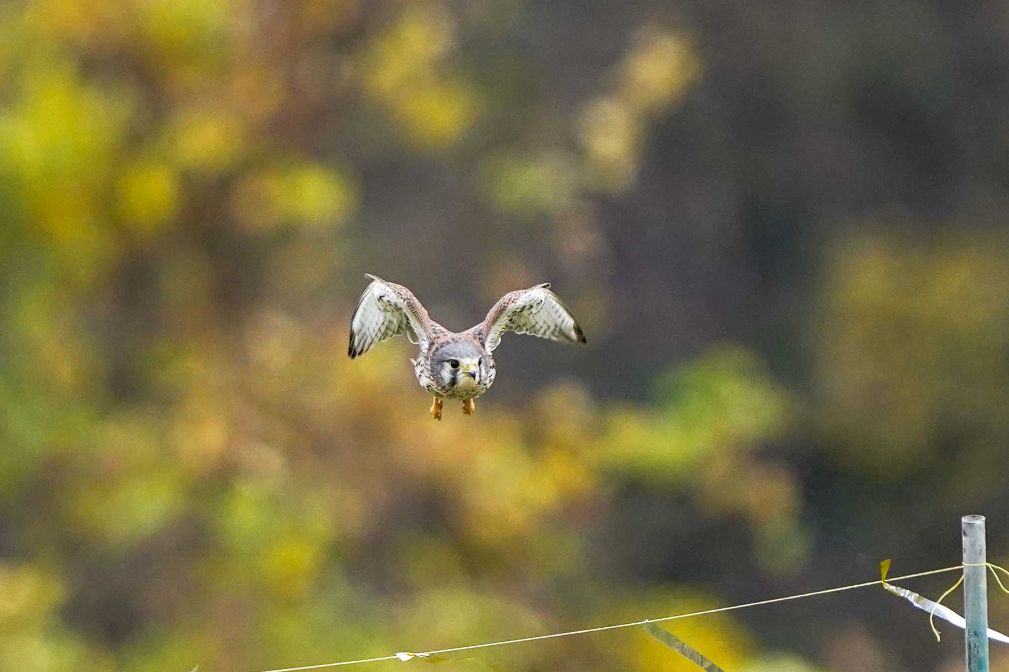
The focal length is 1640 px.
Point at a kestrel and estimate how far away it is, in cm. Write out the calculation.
Location: (456, 349)
Endpoints: (351, 337), (583, 335)
Size in the image = sqrt((583 - 351)**2 + (337 - 335)**2) = 232 px
True size ~ 33.0 cm
Depth = focal length * true size / size in the image = 1640 * 33.0 / 232 = 233.3 cm
